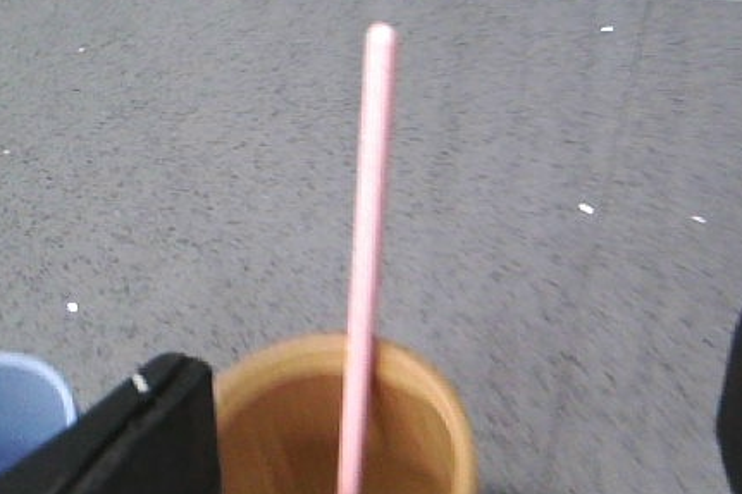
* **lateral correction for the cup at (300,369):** left
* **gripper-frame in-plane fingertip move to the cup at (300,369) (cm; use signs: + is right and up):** [-5, -7]
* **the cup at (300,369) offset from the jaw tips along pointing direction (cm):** 11
